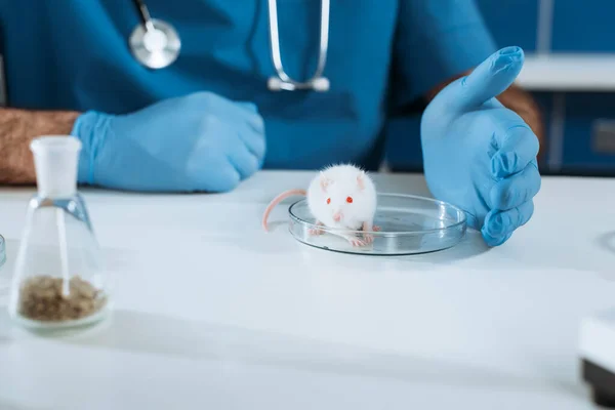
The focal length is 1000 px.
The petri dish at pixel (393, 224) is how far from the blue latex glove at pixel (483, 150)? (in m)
I'd say 0.070 metres.
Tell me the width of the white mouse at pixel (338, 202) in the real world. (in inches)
That'd be about 1.6 inches.
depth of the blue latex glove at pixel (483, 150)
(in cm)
Looks like 59.5 centimetres.
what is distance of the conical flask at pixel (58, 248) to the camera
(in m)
Close to 0.465 metres.
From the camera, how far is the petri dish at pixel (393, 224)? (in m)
Depth: 0.607 metres.
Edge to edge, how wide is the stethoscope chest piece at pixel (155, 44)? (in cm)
About 4.2 centimetres across.
